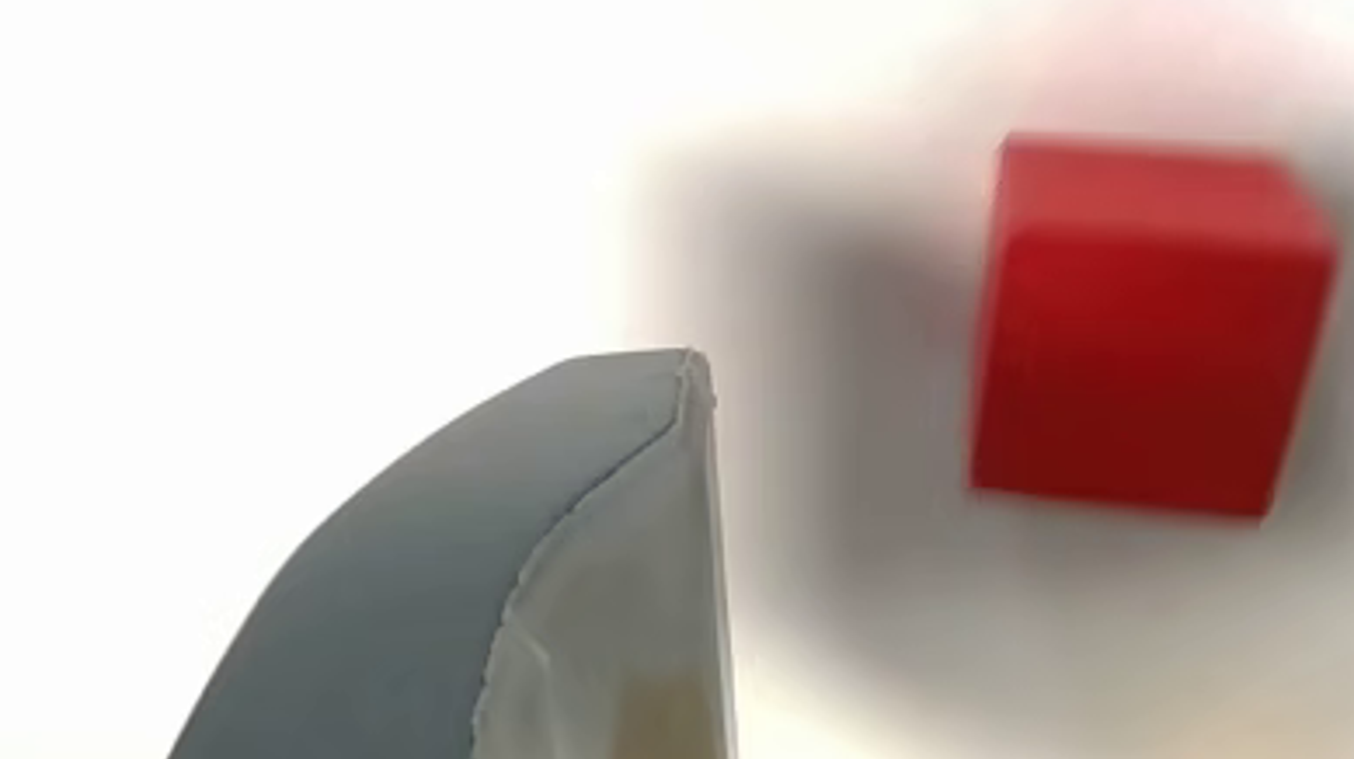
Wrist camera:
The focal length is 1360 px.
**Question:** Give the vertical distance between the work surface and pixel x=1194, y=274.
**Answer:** approximately 0.039 metres

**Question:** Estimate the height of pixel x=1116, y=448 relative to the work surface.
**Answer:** approximately 0.039 metres

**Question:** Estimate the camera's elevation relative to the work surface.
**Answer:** approximately 0.204 metres

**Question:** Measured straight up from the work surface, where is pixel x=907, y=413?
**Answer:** approximately 0.000 metres

